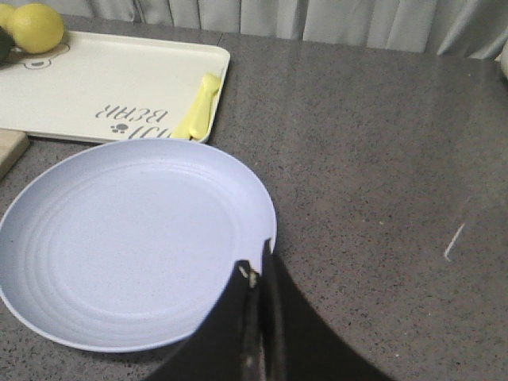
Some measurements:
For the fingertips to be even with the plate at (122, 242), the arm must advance 21.1 cm.
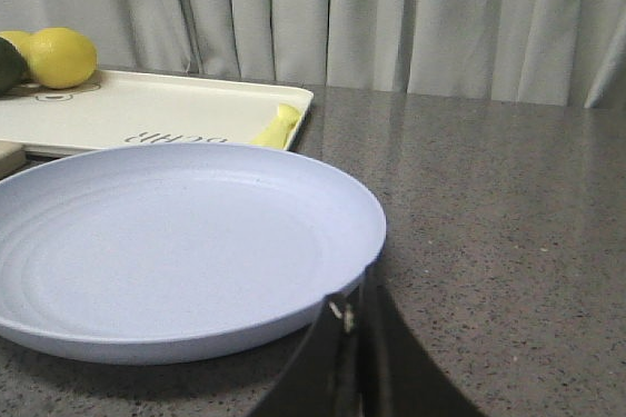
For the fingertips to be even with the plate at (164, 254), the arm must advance 18.6 cm.
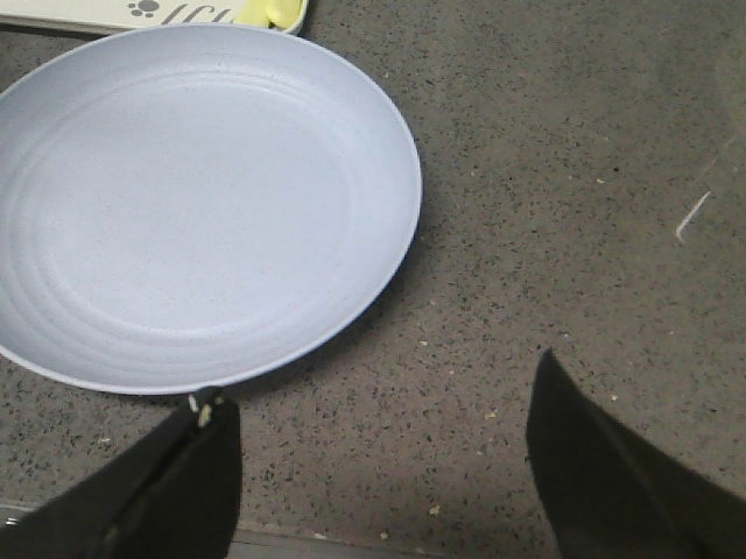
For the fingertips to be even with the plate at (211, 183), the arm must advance 21.3 cm.
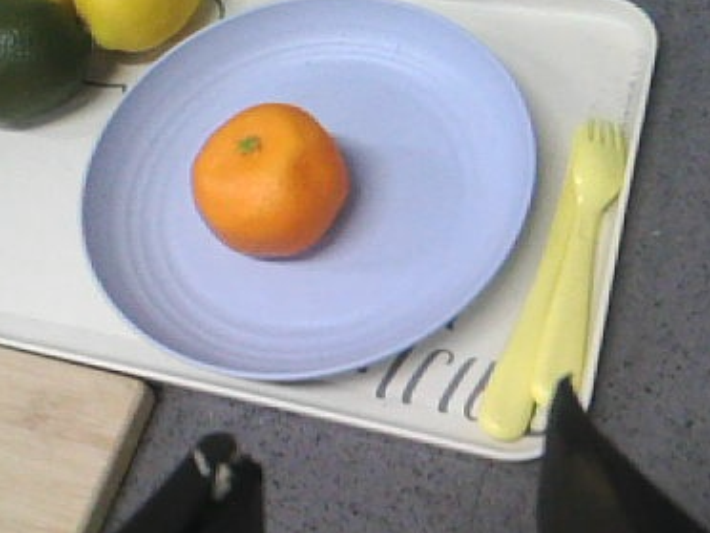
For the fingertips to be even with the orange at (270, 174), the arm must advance 30.6 cm.
